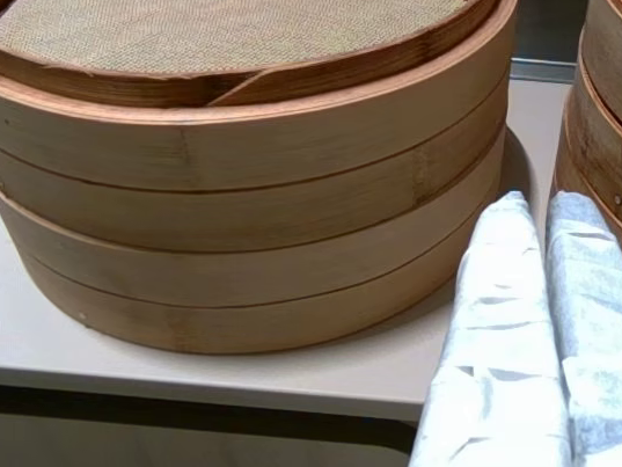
[INFO] farther target (the surface at (329, 166), the surface at (85, 312)): The surface at (85, 312)
[INFO] depth to the taller steamer near (225, 160): 0.287 meters
[INFO] the surface at (343, 150) z distance from camera: 0.289 meters
